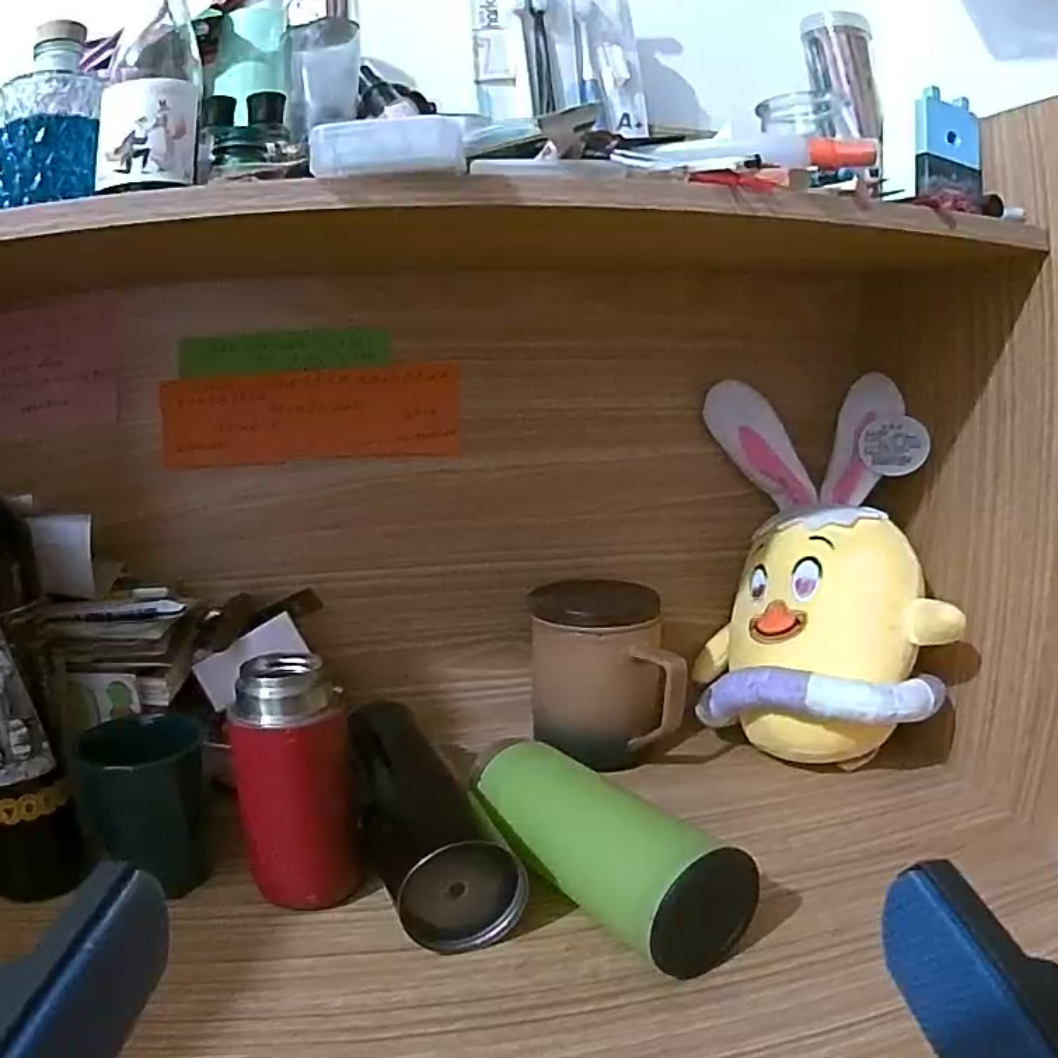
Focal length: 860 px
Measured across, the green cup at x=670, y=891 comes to 6 centimeters.
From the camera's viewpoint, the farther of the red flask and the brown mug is the brown mug.
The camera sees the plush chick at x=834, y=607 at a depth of 53 centimeters.
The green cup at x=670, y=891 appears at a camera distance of 35 centimeters.
